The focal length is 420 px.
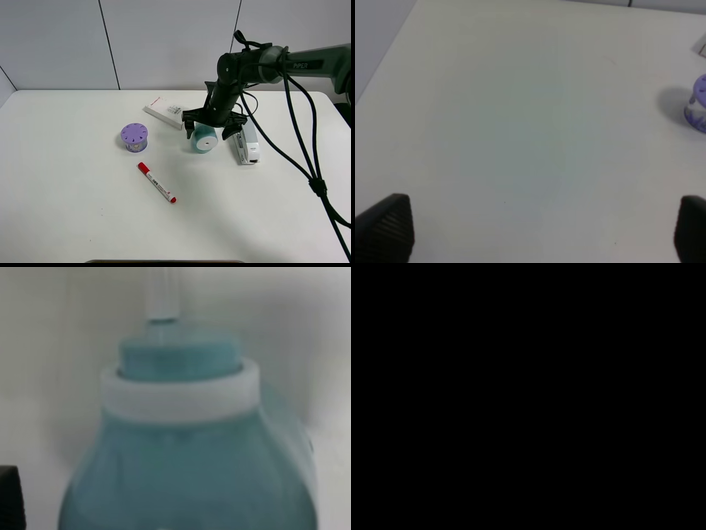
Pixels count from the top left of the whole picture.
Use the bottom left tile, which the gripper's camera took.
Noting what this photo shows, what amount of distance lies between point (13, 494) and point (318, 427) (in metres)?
0.10

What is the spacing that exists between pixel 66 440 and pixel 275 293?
3.77 inches

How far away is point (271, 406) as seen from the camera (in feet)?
0.48

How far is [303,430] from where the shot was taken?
0.15m

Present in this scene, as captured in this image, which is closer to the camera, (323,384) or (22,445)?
(323,384)

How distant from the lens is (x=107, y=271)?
0.15 metres

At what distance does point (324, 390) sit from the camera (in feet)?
0.47

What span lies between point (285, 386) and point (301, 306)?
0.03m

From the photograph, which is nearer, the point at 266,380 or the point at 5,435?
the point at 266,380

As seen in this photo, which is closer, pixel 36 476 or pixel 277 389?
pixel 277 389

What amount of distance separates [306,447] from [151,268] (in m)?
0.08

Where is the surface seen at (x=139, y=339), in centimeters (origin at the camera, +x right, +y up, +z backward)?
(-1.3, 2.1, -14.9)

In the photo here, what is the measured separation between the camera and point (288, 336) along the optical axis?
5.53 inches

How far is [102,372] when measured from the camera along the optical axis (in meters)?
0.16

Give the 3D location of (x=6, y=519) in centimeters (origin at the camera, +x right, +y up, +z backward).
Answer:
(-4.3, -3.1, -11.1)

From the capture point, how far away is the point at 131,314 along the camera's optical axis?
14.8cm

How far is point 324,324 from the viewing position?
0.14m
